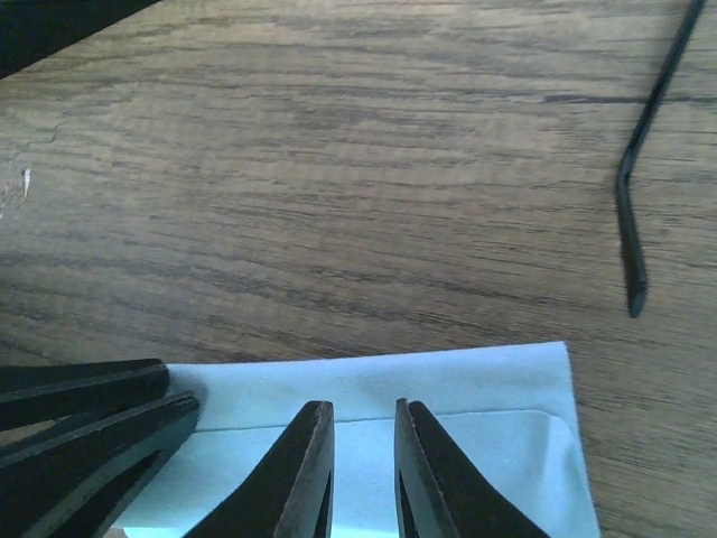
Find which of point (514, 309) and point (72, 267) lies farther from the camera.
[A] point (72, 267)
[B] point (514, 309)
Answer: A
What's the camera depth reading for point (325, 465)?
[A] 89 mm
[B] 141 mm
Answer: A
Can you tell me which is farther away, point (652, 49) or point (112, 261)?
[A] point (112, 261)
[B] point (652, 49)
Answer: A
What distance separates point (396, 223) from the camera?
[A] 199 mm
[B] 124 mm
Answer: B
